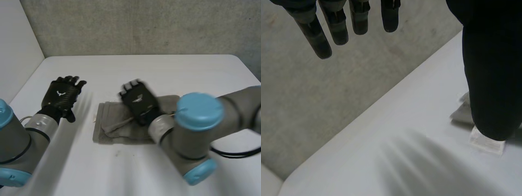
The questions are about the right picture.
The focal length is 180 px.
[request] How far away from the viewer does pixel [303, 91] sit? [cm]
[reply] about 61.6 centimetres
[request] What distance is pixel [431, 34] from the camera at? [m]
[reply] about 0.743 metres
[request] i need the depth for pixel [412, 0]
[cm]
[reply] about 70.2 centimetres
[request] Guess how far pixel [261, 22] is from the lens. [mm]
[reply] about 558 millimetres
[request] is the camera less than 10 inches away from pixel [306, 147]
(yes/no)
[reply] no
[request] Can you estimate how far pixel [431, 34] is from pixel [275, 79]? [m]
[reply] about 0.589 metres
